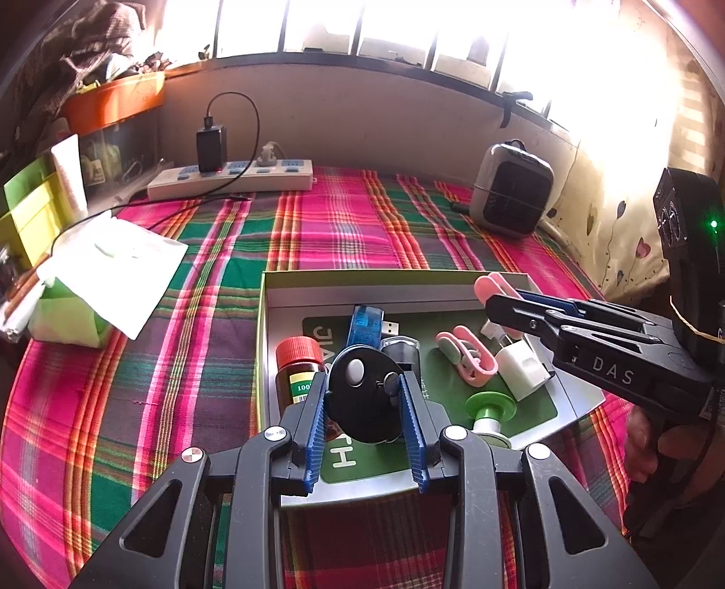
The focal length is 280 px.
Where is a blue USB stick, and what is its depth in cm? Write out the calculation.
Location: (366, 319)
Edges: (350, 325), (381, 329)
Apparent size = √((381 - 350)² + (329 - 325)²) = 31 px
Real size ≈ 2.1 cm
Distance from the camera = focal length · real size / apparent size = 280 · 2.1 / 31 = 19.0 cm
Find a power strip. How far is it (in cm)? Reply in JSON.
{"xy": [227, 174], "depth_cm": 32.7}
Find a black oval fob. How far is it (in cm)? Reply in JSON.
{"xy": [358, 403], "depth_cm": 10.9}
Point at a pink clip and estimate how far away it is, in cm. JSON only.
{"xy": [466, 358], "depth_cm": 18.2}
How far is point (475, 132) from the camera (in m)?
0.44
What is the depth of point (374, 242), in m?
0.29
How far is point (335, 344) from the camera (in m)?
0.19
